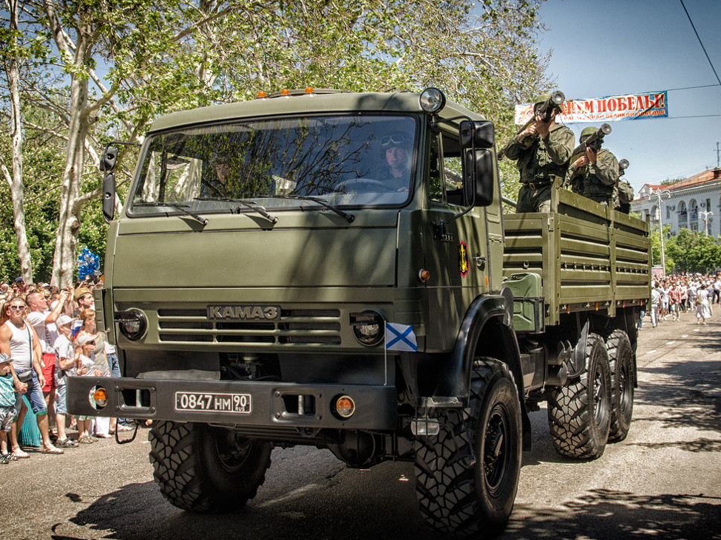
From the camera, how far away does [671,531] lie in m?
5.19

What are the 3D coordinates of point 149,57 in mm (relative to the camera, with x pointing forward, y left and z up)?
(15316, 4233, 4263)

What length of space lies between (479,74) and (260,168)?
17.6 m

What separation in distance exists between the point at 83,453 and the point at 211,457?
3757mm

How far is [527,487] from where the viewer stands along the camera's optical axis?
6.44m

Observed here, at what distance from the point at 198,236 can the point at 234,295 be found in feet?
1.49

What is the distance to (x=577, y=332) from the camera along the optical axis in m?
7.18

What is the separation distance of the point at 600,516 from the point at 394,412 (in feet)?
7.45

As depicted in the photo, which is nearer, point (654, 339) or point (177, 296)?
point (177, 296)

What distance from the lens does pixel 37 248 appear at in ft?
135

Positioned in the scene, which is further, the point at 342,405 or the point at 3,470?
the point at 3,470

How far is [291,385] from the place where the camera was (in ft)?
14.0

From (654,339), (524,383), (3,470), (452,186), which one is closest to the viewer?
(452,186)

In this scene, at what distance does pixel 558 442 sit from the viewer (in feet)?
23.6

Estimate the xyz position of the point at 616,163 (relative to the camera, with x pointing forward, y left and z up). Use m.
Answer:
(9.49, -3.11, 1.30)

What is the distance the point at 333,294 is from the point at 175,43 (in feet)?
44.9

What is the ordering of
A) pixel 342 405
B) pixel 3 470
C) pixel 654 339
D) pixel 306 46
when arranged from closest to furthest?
pixel 342 405 < pixel 3 470 < pixel 306 46 < pixel 654 339

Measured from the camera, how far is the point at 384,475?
276 inches

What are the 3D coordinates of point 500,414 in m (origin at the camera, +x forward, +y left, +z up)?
(5.19, -0.93, -0.96)

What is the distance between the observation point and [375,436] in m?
4.88

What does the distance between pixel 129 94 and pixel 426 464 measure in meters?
13.3

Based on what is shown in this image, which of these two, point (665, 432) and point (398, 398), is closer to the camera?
point (398, 398)

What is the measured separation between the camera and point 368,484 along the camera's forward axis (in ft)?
21.9
